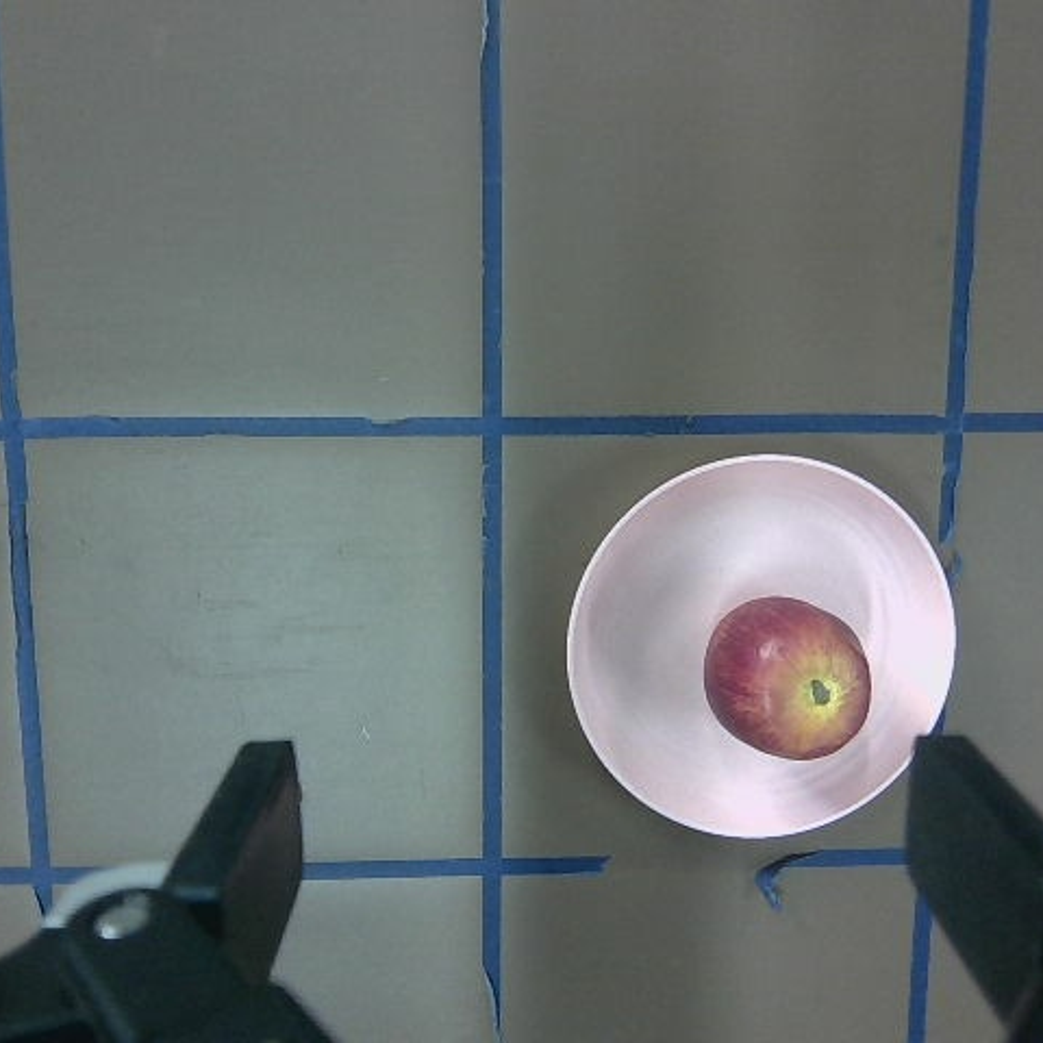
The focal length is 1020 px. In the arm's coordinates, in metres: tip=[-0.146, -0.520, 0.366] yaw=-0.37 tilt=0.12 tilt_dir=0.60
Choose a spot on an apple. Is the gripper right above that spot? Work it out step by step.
Apple: pixel (787, 685)
Spot straight below the gripper: (521, 515)
Offset right in the picture ≈ 0.118 m
Offset up in the picture ≈ -0.073 m
Picture right, in the arm's axes = (cos(yaw), sin(yaw)) = (cos(-0.37), sin(-0.37)) = (0.932, -0.362)
Picture up, in the arm's axes = (-sin(yaw), cos(yaw)) = (0.362, 0.932)
Move = offset right × picture right + offset up × picture up = 0.118 × (0.932, -0.362) + (-0.073) × (0.362, 0.932) = (0.084, -0.111) m
Goal = tip + move = (-0.146, -0.520) + (0.084, -0.111) = (-0.062, -0.631) m
Length of the move = √(0.084² + (-0.111)²) = 0.139 m
Lined up (within 0.02 m)? 0.139 ≥ 0.02, so no
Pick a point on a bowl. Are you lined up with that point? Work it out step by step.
Bowl: pixel (739, 531)
Spot straight below the gripper: (521, 515)
Offset right in the picture ≈ 0.111 m
Offset up in the picture ≈ -0.010 m
Picture right, in the arm's axes = (cos(yaw), sin(yaw)) = (cos(-0.37), sin(-0.37)) = (0.932, -0.362)
Picture up, in the arm's axes = (-sin(yaw), cos(yaw)) = (0.362, 0.932)
Move = offset right × picture right + offset up × picture up = 0.111 × (0.932, -0.362) + (-0.010) × (0.362, 0.932) = (0.100, -0.050) m
Goal = tip + move = (-0.146, -0.520) + (0.100, -0.050) = (-0.046, -0.570) m
Length of the move = √(0.100² + (-0.050)²) = 0.112 m
Lined up (within 0.02 m)? 0.112 ≥ 0.02, so no
